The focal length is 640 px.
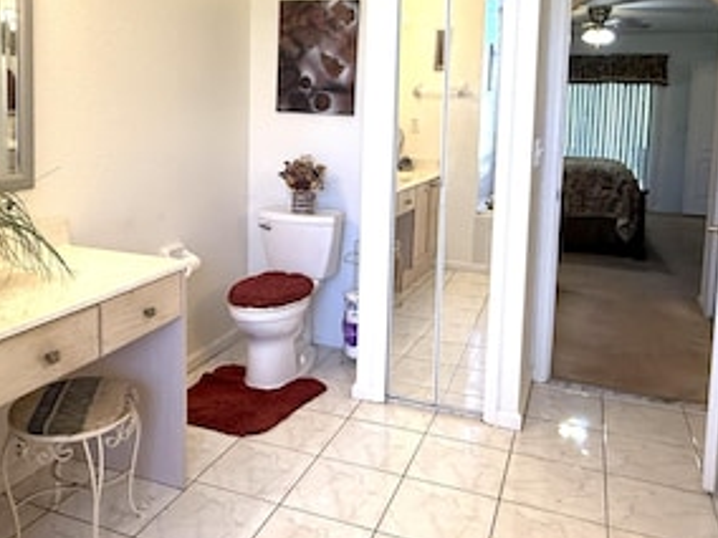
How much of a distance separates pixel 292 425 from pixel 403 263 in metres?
0.85

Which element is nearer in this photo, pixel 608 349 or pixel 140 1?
pixel 140 1

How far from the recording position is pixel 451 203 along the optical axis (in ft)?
9.35

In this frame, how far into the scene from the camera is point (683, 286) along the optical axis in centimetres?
508

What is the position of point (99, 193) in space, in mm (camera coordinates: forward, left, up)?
(2434, 1024, 312)

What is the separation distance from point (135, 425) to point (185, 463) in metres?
0.37

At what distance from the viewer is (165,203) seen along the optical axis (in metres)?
2.81

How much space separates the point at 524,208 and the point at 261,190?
1457mm

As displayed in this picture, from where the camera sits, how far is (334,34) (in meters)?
3.09

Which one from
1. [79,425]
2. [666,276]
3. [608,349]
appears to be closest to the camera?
[79,425]

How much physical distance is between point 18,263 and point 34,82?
62 centimetres

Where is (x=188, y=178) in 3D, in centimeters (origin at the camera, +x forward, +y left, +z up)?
(294, 81, 45)

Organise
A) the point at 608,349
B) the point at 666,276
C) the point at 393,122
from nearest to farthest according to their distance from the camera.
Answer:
the point at 393,122, the point at 608,349, the point at 666,276

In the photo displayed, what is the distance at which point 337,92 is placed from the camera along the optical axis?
3146 mm

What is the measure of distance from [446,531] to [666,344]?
88.1 inches

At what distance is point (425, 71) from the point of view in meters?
2.71

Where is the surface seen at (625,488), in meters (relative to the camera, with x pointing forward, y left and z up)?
(2.46, -0.91, -0.73)

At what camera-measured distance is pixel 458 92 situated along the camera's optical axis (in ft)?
8.85

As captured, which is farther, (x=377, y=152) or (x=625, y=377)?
(x=625, y=377)

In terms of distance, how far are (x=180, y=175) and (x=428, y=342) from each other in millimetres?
1362

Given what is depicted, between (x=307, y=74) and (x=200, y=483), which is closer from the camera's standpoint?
(x=200, y=483)

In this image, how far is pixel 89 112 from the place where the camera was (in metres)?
2.31

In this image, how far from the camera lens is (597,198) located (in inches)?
231
